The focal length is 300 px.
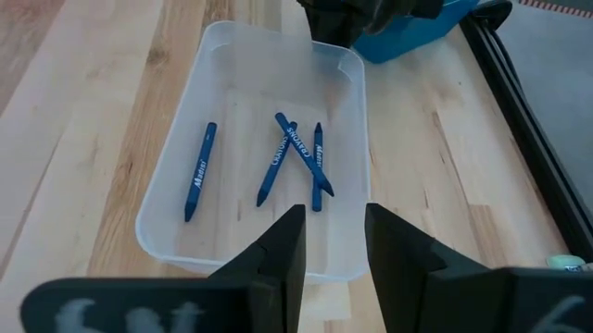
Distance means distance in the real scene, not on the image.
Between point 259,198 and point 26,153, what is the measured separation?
17.3 centimetres

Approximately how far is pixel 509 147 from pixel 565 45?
282.8cm

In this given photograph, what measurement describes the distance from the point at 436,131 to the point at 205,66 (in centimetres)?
24.3

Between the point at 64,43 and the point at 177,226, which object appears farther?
the point at 64,43

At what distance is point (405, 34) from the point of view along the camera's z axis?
34.4 cm

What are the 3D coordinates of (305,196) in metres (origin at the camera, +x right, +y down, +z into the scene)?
(0.004, 0.024, 0.250)

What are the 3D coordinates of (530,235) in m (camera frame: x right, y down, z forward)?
(0.219, 0.064, 0.283)

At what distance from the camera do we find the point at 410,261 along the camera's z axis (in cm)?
6.8

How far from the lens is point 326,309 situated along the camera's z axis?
21.2 cm

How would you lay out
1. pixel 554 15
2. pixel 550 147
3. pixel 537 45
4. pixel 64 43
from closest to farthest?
1. pixel 64 43
2. pixel 550 147
3. pixel 537 45
4. pixel 554 15

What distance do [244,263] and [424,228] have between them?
0.23 m

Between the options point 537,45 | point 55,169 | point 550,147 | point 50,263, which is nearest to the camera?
point 50,263

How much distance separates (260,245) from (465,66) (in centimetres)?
42.6

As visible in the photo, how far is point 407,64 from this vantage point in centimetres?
37.0

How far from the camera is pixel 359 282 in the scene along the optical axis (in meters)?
0.23

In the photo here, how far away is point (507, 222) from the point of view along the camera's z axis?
0.28 metres

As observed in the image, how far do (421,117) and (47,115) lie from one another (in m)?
0.35

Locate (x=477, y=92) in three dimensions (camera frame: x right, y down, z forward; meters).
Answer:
(0.222, -0.094, 0.373)

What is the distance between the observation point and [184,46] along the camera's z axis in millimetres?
303

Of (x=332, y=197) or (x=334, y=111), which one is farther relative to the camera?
(x=334, y=111)

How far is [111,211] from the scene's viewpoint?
0.21 meters

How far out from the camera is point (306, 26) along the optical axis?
0.36m

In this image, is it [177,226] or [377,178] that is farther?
[377,178]
